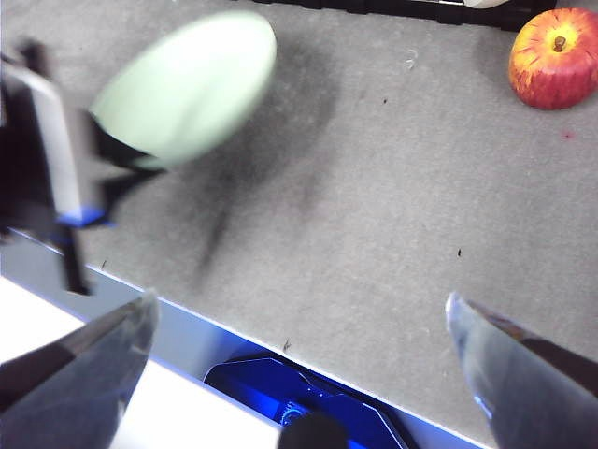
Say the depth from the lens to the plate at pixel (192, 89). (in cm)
44.9
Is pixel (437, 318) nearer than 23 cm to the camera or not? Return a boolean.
false
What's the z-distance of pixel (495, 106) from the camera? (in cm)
38.9
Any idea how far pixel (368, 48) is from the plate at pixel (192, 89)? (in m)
0.195
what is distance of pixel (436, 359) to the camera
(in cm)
32.5
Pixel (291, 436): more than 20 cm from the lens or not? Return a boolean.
false
